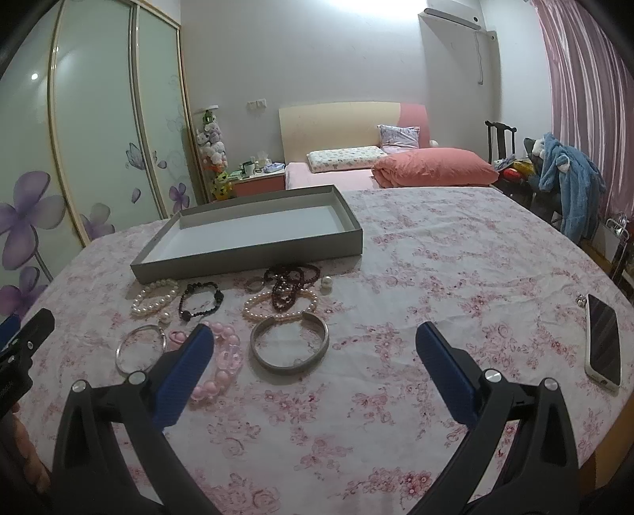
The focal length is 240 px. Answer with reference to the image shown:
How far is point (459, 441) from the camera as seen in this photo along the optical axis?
0.106 metres

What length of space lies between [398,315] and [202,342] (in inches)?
6.86

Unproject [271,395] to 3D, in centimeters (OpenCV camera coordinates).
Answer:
(-3.3, 10.2, 15.9)

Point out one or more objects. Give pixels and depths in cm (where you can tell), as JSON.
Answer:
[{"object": "loose pearl", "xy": [326, 285], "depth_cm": 25.6}, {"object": "white pearl bracelet", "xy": [155, 302]}, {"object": "small ring", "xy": [253, 285]}, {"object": "pink pearl bracelet", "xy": [279, 306]}, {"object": "empty grey box", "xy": [253, 258], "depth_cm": 28.8}, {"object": "thin silver bangle", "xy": [141, 353]}]

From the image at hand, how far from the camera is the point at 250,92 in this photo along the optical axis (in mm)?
1848

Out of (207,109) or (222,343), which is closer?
(222,343)

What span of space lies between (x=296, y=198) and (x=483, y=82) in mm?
3178

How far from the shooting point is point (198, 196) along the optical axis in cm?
213.2

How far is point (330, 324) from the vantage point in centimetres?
21.5

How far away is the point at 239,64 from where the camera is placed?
167.6 cm

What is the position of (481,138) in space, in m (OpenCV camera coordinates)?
(2.020, -1.459, 2.191)

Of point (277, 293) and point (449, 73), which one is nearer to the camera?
point (277, 293)

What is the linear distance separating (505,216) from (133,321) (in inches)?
24.93

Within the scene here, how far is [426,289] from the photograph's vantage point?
0.773 feet

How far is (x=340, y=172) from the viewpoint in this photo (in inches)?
70.44

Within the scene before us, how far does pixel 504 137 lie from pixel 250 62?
266.1 centimetres

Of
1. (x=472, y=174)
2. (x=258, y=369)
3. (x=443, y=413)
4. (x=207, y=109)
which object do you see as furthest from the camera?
(x=207, y=109)

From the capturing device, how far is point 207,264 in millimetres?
286
